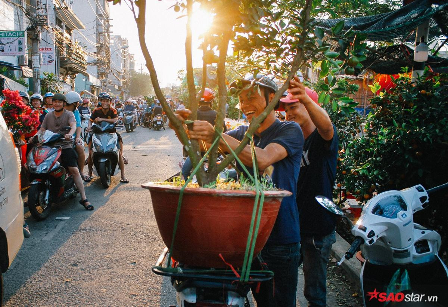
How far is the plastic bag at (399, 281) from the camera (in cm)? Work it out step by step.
Edges: (398, 268), (398, 292)
Physical size ≈ 13.3 cm
Apparent size = 292 - 268 = 24 px
Focal length ≈ 350 px
Depth = focal length × physical size / apparent size = 350 × 13.3 / 24 = 194.0 cm
